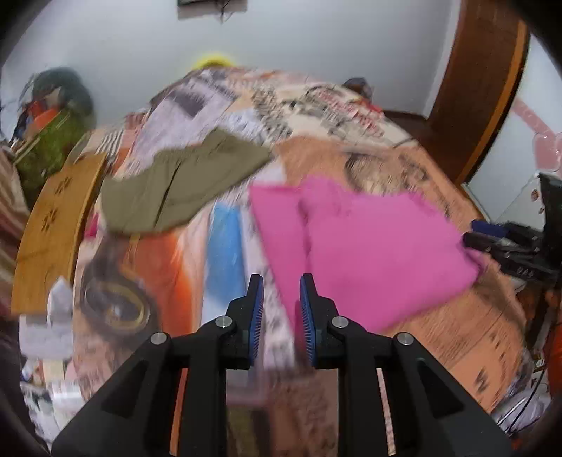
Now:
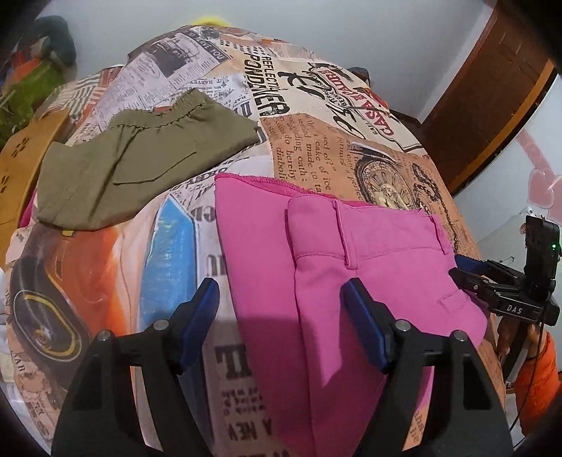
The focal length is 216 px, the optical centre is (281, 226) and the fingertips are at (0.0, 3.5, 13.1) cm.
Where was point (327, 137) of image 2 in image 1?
[322, 148]
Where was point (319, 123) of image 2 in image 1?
[316, 138]
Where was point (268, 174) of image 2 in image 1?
[280, 180]
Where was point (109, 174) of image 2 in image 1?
[163, 195]
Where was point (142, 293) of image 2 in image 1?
[205, 267]
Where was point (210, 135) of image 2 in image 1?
[236, 161]
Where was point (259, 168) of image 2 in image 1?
[274, 178]
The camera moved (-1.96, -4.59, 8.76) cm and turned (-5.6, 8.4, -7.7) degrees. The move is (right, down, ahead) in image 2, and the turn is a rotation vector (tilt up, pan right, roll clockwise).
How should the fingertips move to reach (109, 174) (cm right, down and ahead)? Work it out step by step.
In image 1: (163, 195)
Lens distortion: too large to triangulate
Depth by eye ~ 20.2 cm
Right of the camera ~ -21.8 cm
Down from the camera ~ -6.6 cm
From the fingertips = (right, down, depth) - fingertips = (-21.8, -6.6, 20.2) - (0.0, 3.5, 13.1) = (-21.8, -10.1, 7.1) cm
Between the fingers? no
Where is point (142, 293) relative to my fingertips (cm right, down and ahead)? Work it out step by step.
In image 1: (205, 267)
Lens distortion: too large to triangulate
Depth by eye ~ 11.3 cm
Right of the camera ~ -9.0 cm
Down from the camera ~ 4.3 cm
From the fingertips = (right, down, depth) - fingertips = (-9.0, 4.3, 11.3) - (0.0, 3.5, 13.1) = (-9.0, 0.8, -1.8) cm
Between the fingers? no
